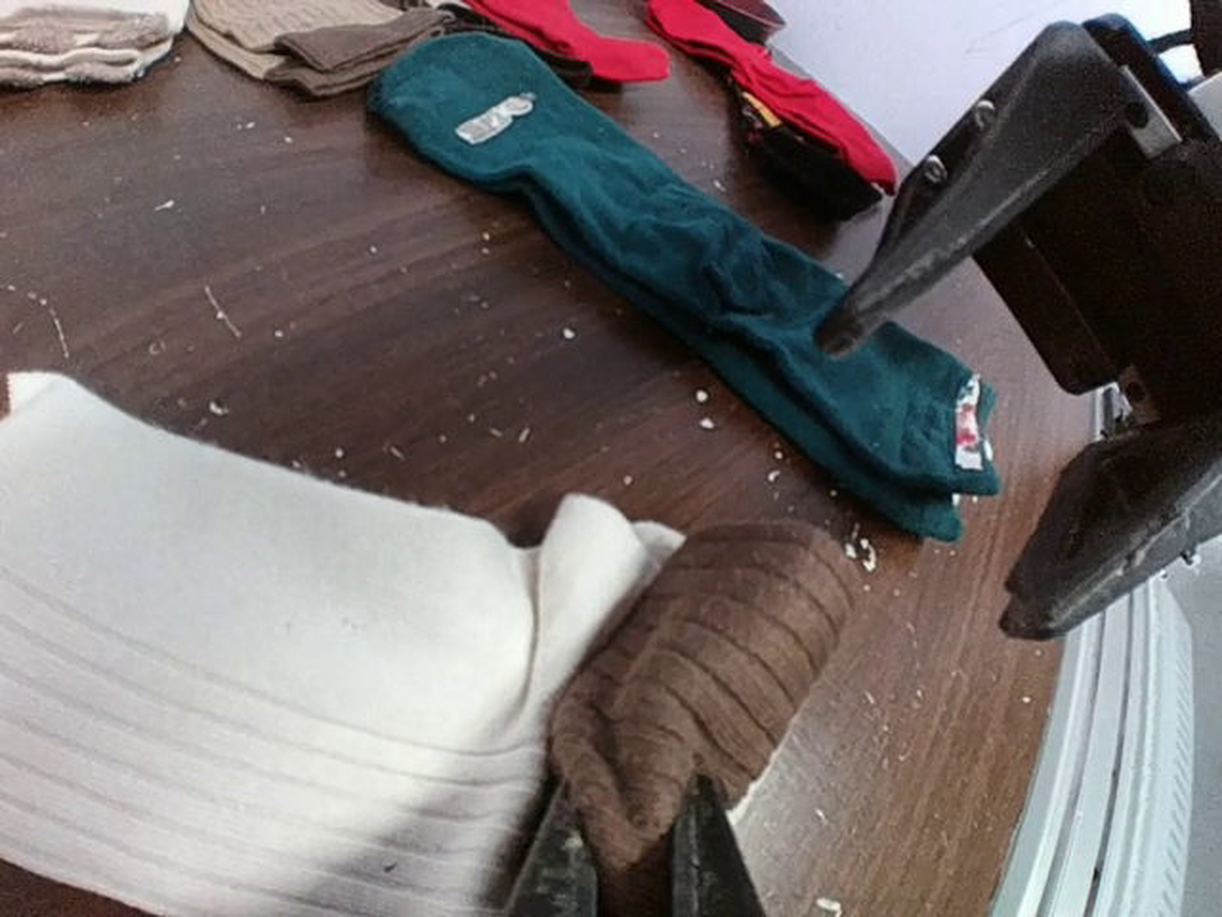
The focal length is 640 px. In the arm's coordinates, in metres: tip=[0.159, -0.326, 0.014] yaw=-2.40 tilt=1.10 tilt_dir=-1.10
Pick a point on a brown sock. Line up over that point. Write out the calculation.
Brown sock: at (694, 688)
Where the gripper would land: (633, 805)
Gap right in the image ≈ -0.001 m
Gap up in the image ≈ 0.016 m
Image right, in the arm's axes = (cos(yaw), sin(yaw)) = (cos(-2.40), sin(-2.40)) = (-0.737, -0.675)
Image up, in the arm's axes = (-sin(yaw), cos(yaw)) = (0.675, -0.737)
Move = gap right × image right + gap up × image up = -0.001 × (-0.737, -0.675) + 0.016 × (0.675, -0.737) = (0.012, -0.011) m
Target = tip + move = (0.159, -0.326) + (0.012, -0.011) = (0.171, -0.337) m
Length of the move = √(0.012² + (-0.011)²) = 0.016 m
Lined up already (within 0.02 m)? 0.016 < 0.02, so yes
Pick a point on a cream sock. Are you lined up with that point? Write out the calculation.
Cream sock: at (281, 679)
Where the gripper would land: (633, 805)
Gap right in the image ≈ -0.057 m
Gap up in the image ≈ 0.013 m
Image right, in the arm's axes = (cos(yaw), sin(yaw)) = (cos(-2.40), sin(-2.40)) = (-0.737, -0.675)
Image up, in the arm's axes = (-sin(yaw), cos(yaw)) = (0.675, -0.737)
Move = gap right × image right + gap up × image up = -0.057 × (-0.737, -0.675) + 0.013 × (0.675, -0.737) = (0.051, 0.029) m
Target = tip + move = (0.159, -0.326) + (0.051, 0.029) = (0.210, -0.297) m
Length of the move = √(0.051² + 0.029²) = 0.059 m
Lined up (within 0.02 m)? 0.059 ≥ 0.02, so no
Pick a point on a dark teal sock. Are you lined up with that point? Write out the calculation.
Dark teal sock: at (736, 291)
Where the gripper would land: (633, 805)
Gap right in the image ≈ 0.038 m
Gap up in the image ≈ 0.148 m
Image right, in the arm's axes = (cos(yaw), sin(yaw)) = (cos(-2.40), sin(-2.40)) = (-0.737, -0.675)
Image up, in the arm's axes = (-sin(yaw), cos(yaw)) = (0.675, -0.737)
Move = gap right × image right + gap up × image up = 0.038 × (-0.737, -0.675) + 0.148 × (0.675, -0.737) = (0.072, -0.135) m
Target = tip + move = (0.159, -0.326) + (0.072, -0.135) = (0.231, -0.461) m
Length of the move = √(0.072² + (-0.135)²) = 0.153 m
Lined up (within 0.02 m)? 0.153 ≥ 0.02, so no
